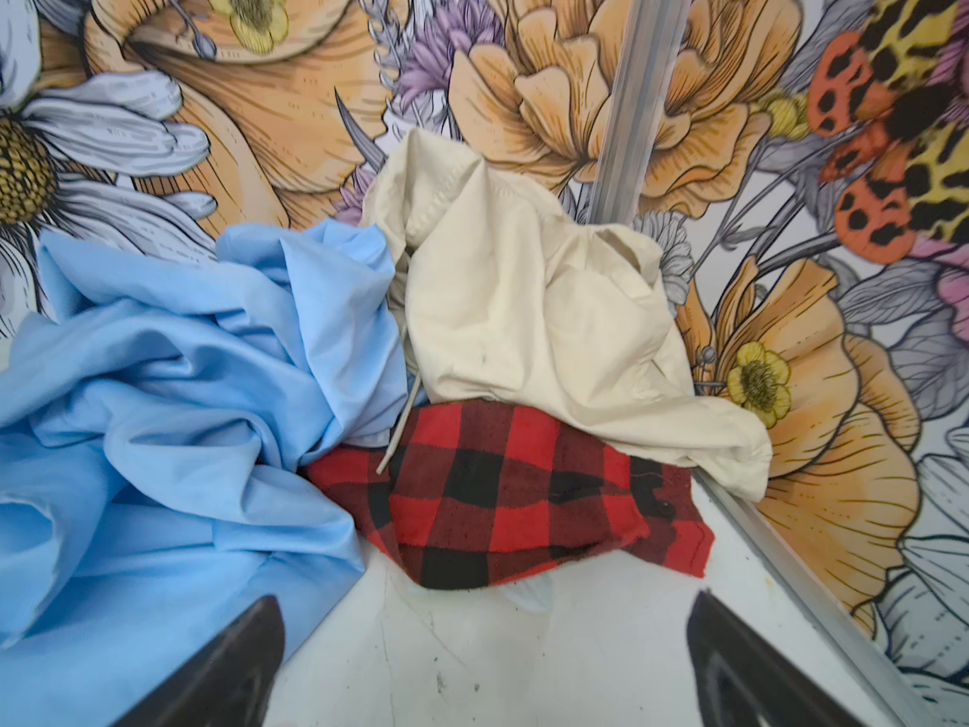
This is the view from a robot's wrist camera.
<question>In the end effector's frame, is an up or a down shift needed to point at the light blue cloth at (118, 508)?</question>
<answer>down</answer>
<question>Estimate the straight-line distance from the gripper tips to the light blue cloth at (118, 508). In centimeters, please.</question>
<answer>23.2</answer>
